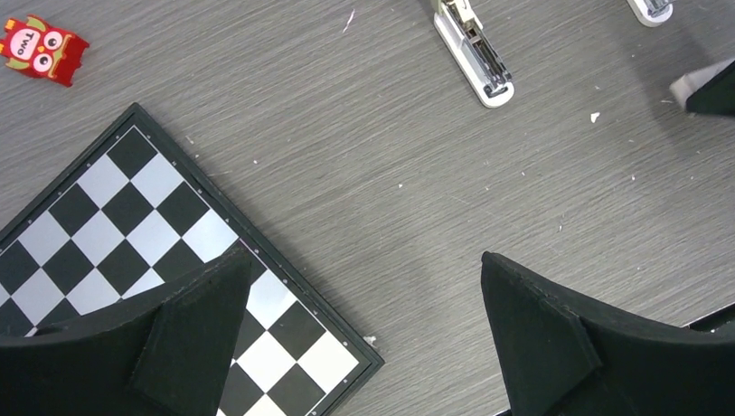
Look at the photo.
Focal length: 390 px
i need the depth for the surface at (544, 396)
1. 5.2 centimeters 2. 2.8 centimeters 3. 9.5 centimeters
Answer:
3
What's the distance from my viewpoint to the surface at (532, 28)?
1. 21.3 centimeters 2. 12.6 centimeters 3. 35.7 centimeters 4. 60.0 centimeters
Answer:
3
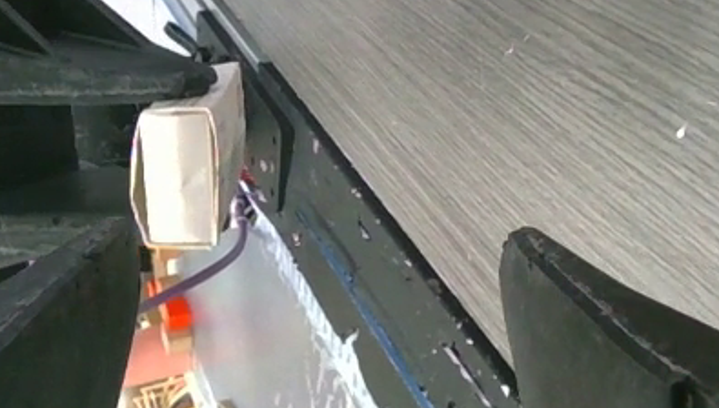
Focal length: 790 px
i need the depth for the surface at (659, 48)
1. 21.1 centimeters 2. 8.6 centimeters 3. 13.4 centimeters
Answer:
1
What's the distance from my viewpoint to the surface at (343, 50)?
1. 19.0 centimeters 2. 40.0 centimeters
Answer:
2
